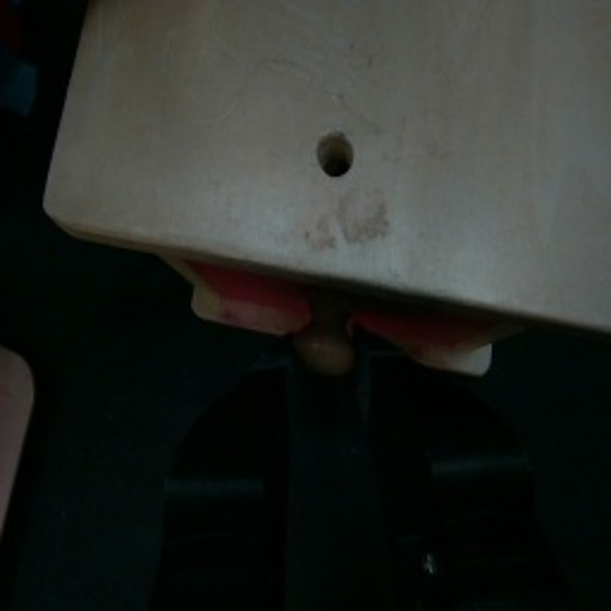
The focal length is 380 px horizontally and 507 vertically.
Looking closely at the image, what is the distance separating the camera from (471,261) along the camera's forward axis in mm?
86

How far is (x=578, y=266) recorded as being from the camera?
0.278ft

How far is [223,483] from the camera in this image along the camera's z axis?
70 millimetres

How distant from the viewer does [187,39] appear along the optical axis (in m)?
0.096

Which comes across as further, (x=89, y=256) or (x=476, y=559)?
(x=89, y=256)

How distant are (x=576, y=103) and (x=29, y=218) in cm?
26.0

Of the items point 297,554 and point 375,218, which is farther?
point 297,554

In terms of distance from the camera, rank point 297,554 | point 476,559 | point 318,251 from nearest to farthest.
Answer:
point 476,559 < point 318,251 < point 297,554

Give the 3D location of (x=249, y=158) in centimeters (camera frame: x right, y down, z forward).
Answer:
(-1.4, -2.6, 9.1)

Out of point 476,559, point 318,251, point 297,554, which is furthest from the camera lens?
point 297,554

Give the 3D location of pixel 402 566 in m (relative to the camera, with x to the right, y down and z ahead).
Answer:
(0.025, 0.053, 0.099)

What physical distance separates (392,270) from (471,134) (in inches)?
1.26

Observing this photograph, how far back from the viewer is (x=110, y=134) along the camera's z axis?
93mm

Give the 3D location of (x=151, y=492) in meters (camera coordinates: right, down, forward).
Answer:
(-0.077, 0.070, 0.183)

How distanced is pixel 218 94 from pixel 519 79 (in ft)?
0.244

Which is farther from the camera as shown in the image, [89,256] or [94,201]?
[89,256]

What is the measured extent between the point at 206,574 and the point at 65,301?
0.184m

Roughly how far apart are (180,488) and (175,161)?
0.187 feet

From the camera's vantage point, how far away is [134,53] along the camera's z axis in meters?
0.096

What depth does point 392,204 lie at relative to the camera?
8.8 centimetres

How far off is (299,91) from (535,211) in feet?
0.197

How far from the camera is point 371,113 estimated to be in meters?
0.091

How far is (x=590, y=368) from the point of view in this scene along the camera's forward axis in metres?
0.167
